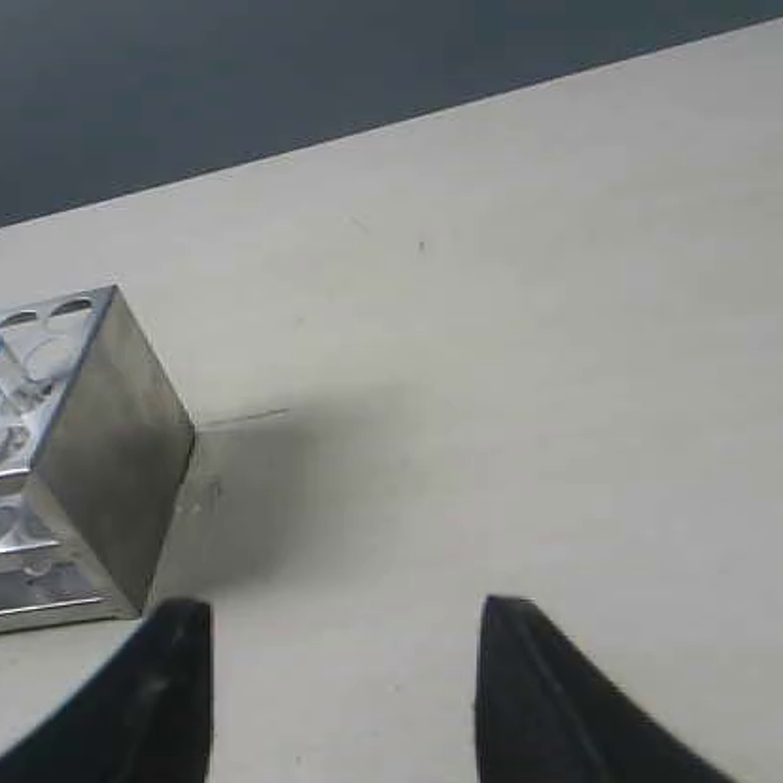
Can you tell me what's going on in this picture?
Two dark gripper fingers reach in from the bottom edge over a pale, mostly bare surface, with a silvery metal rack with round holes partly in view on the left and a dark area beyond the surface's edge.

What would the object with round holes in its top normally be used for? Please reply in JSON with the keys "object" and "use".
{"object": "metal test tube rack", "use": "holding test tubes upright"}

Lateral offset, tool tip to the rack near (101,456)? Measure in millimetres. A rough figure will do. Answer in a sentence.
Lining my fingers up with the rack near (101,456) takes a sideways move of 92 mm left.

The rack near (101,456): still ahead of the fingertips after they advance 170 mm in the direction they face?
yes

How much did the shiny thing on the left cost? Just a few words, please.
Can't tell from the photo.

